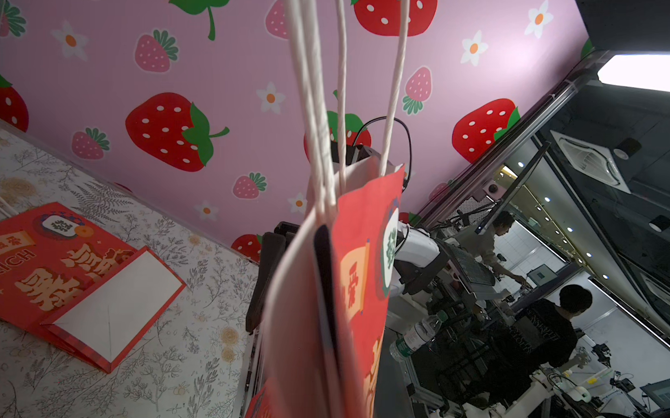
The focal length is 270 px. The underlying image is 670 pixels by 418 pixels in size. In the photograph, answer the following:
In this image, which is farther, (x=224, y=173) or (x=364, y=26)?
(x=224, y=173)

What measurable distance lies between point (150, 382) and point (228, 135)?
478mm

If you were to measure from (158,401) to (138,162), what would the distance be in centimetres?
50.8

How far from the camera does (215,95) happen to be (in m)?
0.625

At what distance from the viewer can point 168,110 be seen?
0.635m

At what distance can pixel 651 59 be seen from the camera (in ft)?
1.570

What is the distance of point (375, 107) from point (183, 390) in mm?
634

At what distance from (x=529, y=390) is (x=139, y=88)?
1.299 m

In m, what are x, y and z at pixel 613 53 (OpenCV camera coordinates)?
(0.566, -0.294, 0.553)

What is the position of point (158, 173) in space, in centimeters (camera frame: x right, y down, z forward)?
(-42.7, -7.9, 69.3)

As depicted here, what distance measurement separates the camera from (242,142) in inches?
26.35

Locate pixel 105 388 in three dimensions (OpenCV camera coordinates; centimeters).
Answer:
(-31.8, 23.4, 37.4)

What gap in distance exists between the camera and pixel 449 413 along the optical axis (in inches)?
31.75

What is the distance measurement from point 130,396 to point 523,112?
36.86 inches

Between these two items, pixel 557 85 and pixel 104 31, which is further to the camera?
pixel 557 85

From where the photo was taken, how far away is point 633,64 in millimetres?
507

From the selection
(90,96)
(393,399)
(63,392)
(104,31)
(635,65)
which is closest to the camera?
(63,392)

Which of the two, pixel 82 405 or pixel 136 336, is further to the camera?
pixel 136 336

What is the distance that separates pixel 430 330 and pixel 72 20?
1064 mm

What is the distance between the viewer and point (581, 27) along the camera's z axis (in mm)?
594

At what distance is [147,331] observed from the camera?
18.18 inches

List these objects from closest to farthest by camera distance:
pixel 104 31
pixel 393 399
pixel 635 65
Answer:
pixel 635 65
pixel 104 31
pixel 393 399

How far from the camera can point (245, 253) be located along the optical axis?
80.9 centimetres
